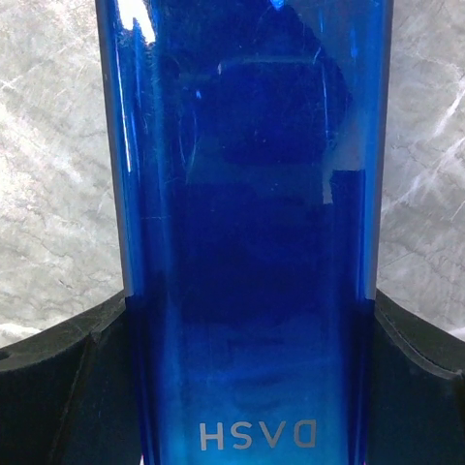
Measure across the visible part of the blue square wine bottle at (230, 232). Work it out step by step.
True size ≈ 5.9 cm
Edges: (119, 232), (377, 232)
Apparent size = 377 - 119 = 258 px
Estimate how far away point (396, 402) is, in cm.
8.9
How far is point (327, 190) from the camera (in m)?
0.091
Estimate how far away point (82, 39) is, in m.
0.134
